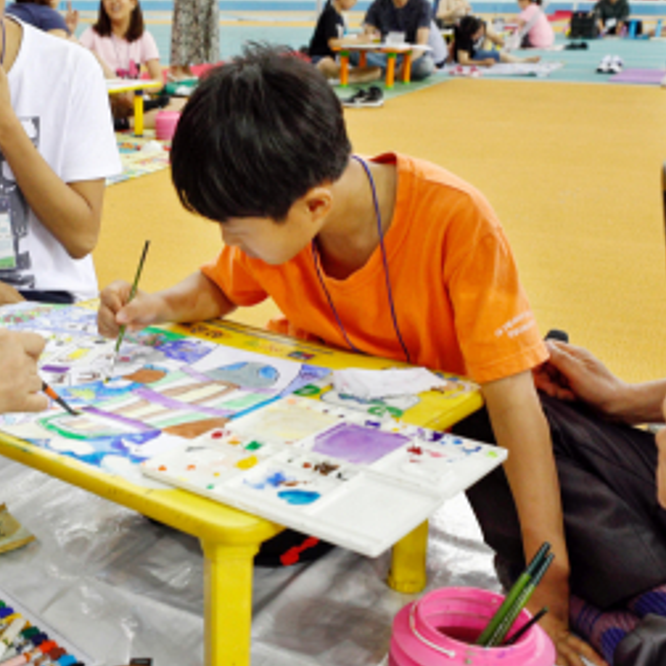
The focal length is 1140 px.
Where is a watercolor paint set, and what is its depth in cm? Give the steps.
Location: (329, 471)
Opposite edges: (146, 461), (500, 463)
Size in the image = sqrt((500 - 146)**2 + (463 - 461)**2) = 354 px
Actual size ~ 34.6 cm
Distance from the camera = focal length * actual size / size in the image = 1140 * 34.6 / 354 = 111.4 cm
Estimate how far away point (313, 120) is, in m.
1.241
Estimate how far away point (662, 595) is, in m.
1.234
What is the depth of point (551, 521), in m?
1.256
